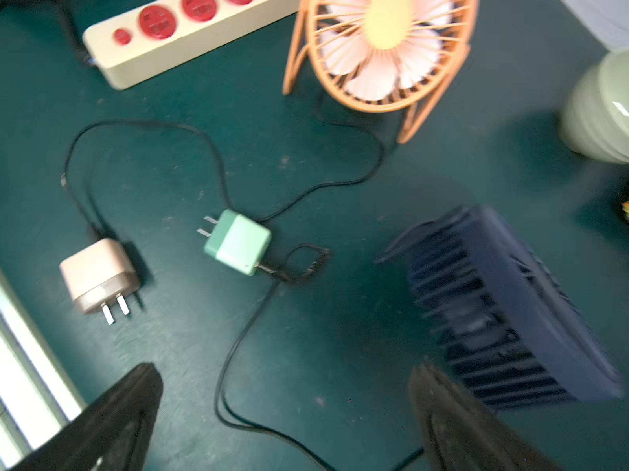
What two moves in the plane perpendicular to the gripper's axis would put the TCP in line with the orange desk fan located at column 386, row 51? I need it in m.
right: 0.088 metres / up: 0.116 metres
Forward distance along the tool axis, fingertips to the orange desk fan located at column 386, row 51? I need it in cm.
roughly 21.3 centimetres
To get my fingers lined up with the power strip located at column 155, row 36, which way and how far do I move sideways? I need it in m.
left: 0.128 metres
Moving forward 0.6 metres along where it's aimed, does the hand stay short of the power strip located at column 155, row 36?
no
